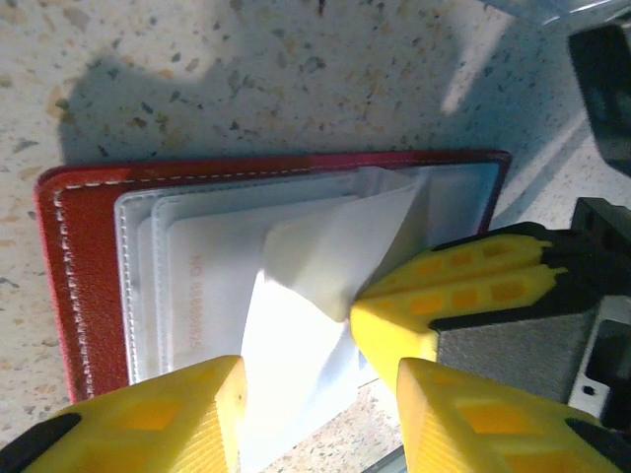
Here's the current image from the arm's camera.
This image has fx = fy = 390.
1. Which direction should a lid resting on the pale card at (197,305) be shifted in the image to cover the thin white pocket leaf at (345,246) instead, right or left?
right
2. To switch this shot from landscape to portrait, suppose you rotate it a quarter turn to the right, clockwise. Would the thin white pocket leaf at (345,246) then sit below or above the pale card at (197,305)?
below
